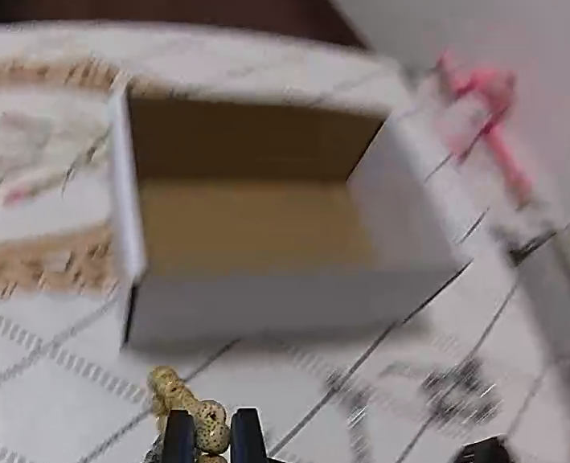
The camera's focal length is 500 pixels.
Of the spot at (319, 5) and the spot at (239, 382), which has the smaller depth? the spot at (239, 382)
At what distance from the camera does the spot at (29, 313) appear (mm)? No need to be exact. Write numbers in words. two hundred twenty-eight millimetres
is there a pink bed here no
